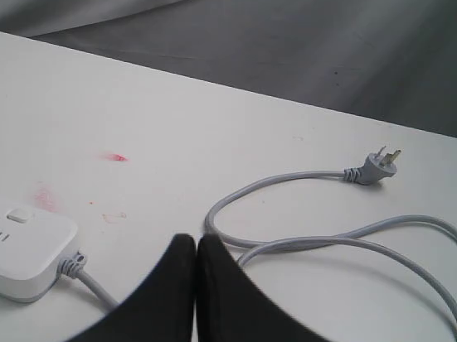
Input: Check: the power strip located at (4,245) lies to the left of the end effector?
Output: yes
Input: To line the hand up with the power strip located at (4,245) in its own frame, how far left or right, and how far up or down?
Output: left: 13.8cm, then down: 8.7cm
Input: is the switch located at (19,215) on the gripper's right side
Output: no
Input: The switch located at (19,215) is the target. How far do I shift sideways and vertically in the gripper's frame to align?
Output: left: 13.7cm, then down: 7.7cm
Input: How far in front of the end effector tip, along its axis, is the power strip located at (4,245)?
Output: 16.8cm
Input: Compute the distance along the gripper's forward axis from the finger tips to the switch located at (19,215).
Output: 19.7cm
